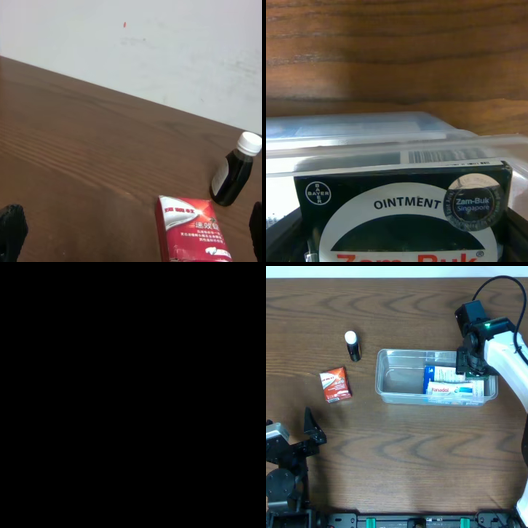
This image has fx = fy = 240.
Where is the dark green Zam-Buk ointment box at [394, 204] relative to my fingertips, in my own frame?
Left: 0.3 centimeters, then up: 2.4 centimeters, then back: 1.9 centimeters

